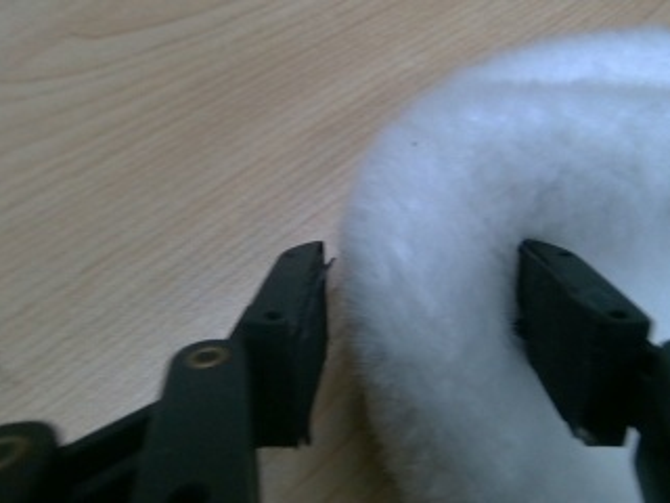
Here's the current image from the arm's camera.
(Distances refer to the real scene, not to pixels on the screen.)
Question: The point at (564, 36) and the point at (371, 294): distance? Tell me briefly.
Answer: Roughly 109 millimetres.

Question: The point at (403, 225) and the point at (95, 346): distance? Tell me briefly.
Answer: Roughly 81 millimetres.

Question: The point at (553, 432) and the point at (149, 311): distance? Tell me briefly.
Answer: Roughly 98 millimetres.

Question: Distance of the point at (149, 311) from the lens? Tell me briefly.
Answer: Roughly 119 millimetres from the viewpoint.

Question: Which is closer to where the photo was taken from, the point at (564, 36) or the point at (403, 225)? Answer in a sentence.
Answer: The point at (403, 225) is the nearer one.

Question: How far off is the point at (553, 432) from whoever took this picture? Tell me briefly.
Answer: Looks like 88 millimetres.

